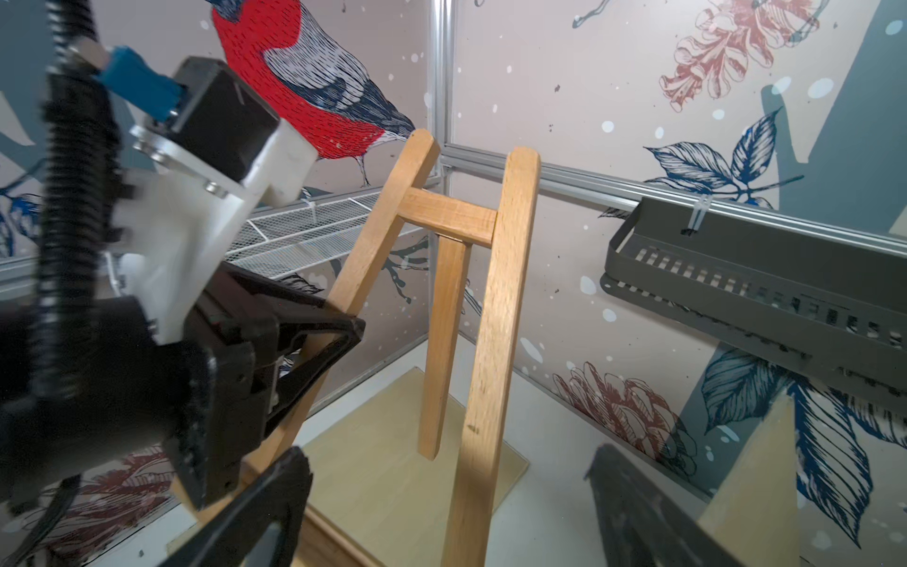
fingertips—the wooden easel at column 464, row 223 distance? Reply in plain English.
Straight-line range from the fingertips to the wooden easel at column 464, row 223: 0.120m.
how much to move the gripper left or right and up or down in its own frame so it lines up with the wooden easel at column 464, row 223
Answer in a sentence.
The in-plane displacement from the gripper axis to the wooden easel at column 464, row 223 amounts to 0.006m to the right and 0.033m up.
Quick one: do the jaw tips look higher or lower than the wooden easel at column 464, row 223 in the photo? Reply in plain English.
In the photo, the jaw tips appear lower than the wooden easel at column 464, row 223.
